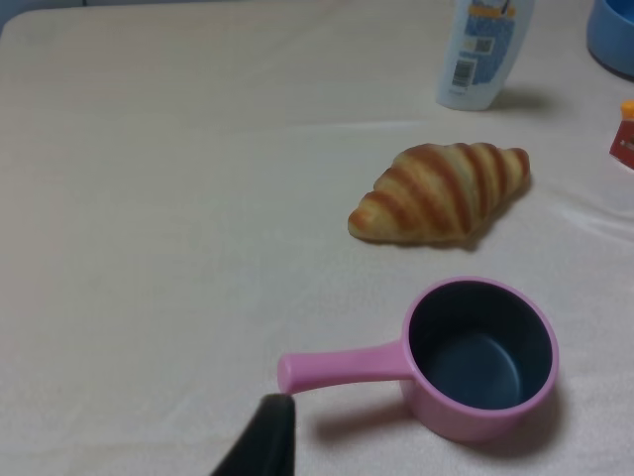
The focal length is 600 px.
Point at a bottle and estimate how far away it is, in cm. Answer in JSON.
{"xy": [489, 29], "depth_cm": 44.9}
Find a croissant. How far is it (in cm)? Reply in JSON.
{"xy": [439, 192], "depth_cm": 39.9}
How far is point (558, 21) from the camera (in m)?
0.592
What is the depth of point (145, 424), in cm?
34.7
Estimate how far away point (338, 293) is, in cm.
40.2
